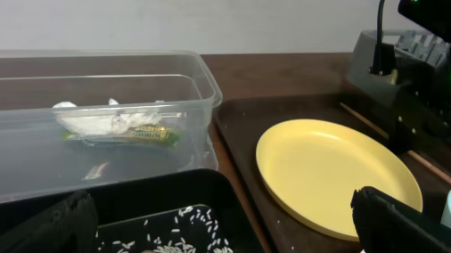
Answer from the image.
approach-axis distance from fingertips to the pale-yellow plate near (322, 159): 9.0 inches
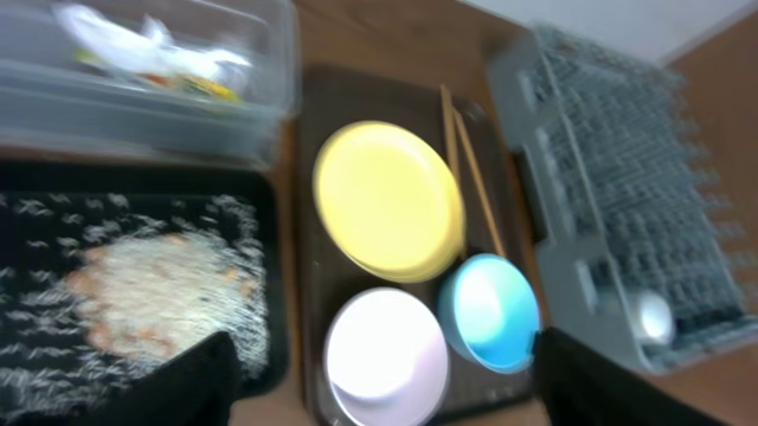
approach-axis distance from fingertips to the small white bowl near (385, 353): 8.0 inches
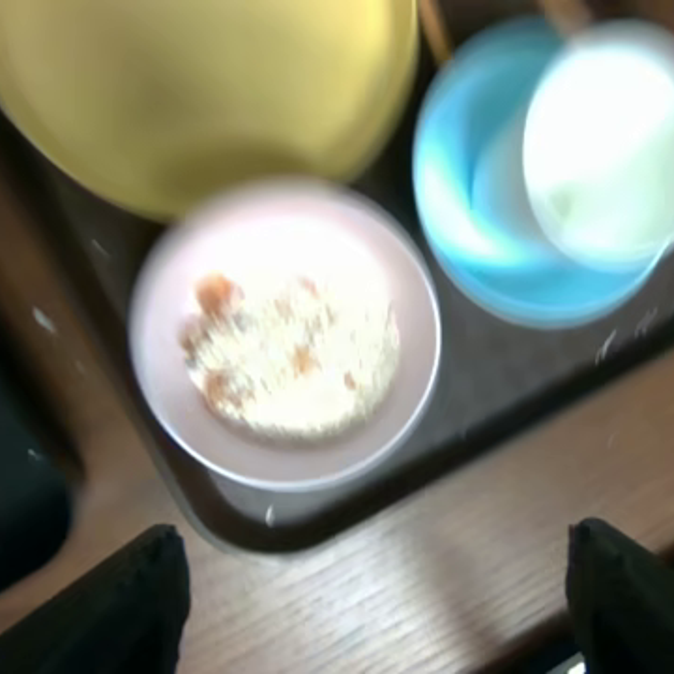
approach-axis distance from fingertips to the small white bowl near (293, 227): 7.4 inches
